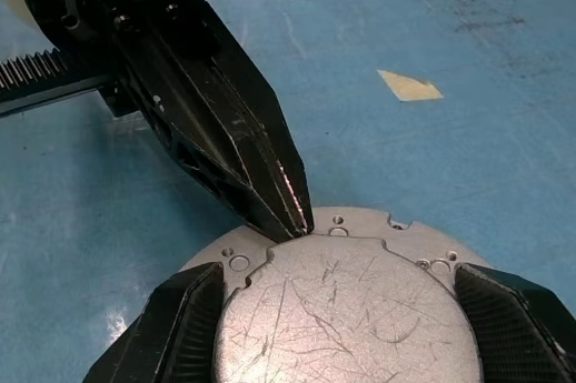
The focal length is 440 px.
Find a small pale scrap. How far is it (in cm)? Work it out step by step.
Pixel: (410, 90)
Edge pixels: (388, 84), (442, 98)
Size in pixels = √((442 - 388)² + (98 - 84)²) = 56 px
Physical size ≈ 2.9 cm
Depth = focal length · physical size / size in pixels = 440 · 2.9 / 56 = 22.8 cm
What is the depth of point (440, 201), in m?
0.180
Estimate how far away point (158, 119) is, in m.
0.114
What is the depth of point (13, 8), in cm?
12.2
